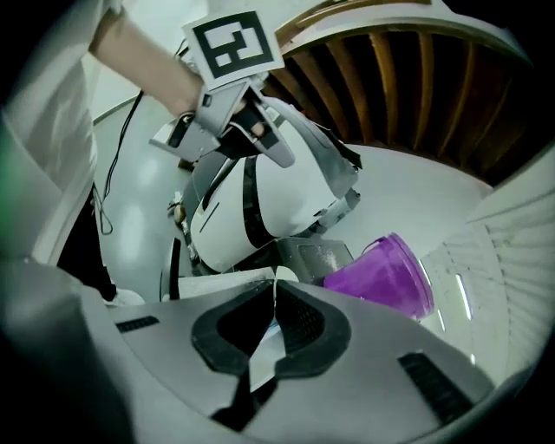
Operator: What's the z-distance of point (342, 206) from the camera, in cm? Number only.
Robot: 101.1
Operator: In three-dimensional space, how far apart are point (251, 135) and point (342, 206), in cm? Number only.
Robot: 105.1
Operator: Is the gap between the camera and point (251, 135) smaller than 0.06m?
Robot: nope
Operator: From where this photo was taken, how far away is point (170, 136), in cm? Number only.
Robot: 10.4
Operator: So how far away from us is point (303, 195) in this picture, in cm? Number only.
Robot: 42.0
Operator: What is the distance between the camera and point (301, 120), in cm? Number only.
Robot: 38.7
